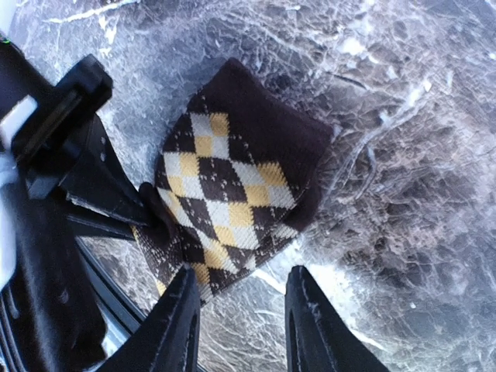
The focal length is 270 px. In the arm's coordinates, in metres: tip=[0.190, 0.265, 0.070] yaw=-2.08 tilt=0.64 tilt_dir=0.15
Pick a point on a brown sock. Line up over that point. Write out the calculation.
Brown sock: at (236, 186)
Where the gripper would land: (292, 233)
Gap right in the image ≈ -0.026 m
Gap up in the image ≈ 0.024 m
Image right, in the arm's axes = (cos(yaw), sin(yaw)) = (cos(-2.08), sin(-2.08)) = (-0.487, -0.873)
Image up, in the arm's axes = (-sin(yaw), cos(yaw)) = (0.873, -0.487)
Move = gap right × image right + gap up × image up = -0.026 × (-0.487, -0.873) + 0.024 × (0.873, -0.487) = (0.034, 0.011) m
Target = tip + move = (0.190, 0.265) + (0.034, 0.011) = (0.224, 0.276) m
Length of the move = √(0.034² + 0.011²) = 0.036 m
Lined up before moving (within 0.02 m)? 0.036 ≥ 0.02, so no
